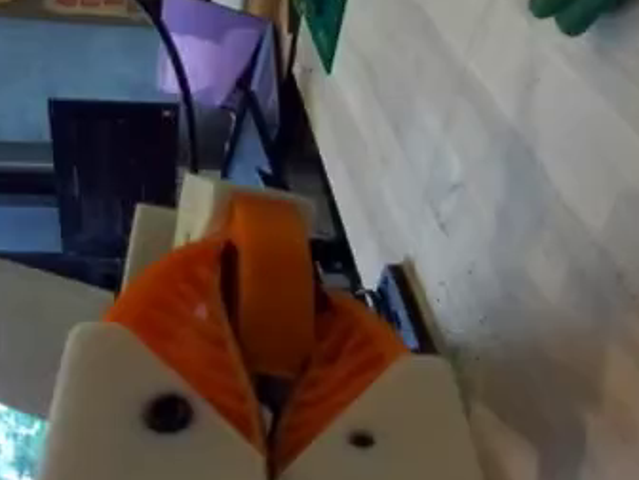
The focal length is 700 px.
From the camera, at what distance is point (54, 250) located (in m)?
3.574

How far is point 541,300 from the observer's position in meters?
0.330

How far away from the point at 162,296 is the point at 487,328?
245mm

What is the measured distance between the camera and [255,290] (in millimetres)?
179

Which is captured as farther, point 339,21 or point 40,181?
point 40,181

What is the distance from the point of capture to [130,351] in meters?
0.156

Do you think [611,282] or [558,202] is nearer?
[611,282]

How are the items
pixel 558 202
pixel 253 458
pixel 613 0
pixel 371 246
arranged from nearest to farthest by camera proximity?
pixel 253 458 → pixel 613 0 → pixel 558 202 → pixel 371 246

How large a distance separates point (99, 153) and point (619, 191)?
190.4 cm

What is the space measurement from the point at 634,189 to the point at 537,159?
0.068 meters

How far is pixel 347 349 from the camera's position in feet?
0.570

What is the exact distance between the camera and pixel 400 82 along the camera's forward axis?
508 millimetres

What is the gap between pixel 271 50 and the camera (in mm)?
1480

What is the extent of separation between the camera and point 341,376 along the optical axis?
0.167m

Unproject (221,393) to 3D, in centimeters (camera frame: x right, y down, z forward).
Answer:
(-2.2, 3.4, 15.5)

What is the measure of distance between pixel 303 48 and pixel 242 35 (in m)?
0.775

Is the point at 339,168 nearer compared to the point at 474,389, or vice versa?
the point at 474,389

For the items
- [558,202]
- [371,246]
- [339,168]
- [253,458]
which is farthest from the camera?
[339,168]

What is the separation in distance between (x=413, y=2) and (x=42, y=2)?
3028mm

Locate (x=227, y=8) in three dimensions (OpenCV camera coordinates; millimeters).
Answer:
(-201, -503, 1494)

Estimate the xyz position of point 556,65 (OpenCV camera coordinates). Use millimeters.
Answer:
(106, -78, 322)

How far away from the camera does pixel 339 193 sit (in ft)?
2.149

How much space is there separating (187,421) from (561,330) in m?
0.215
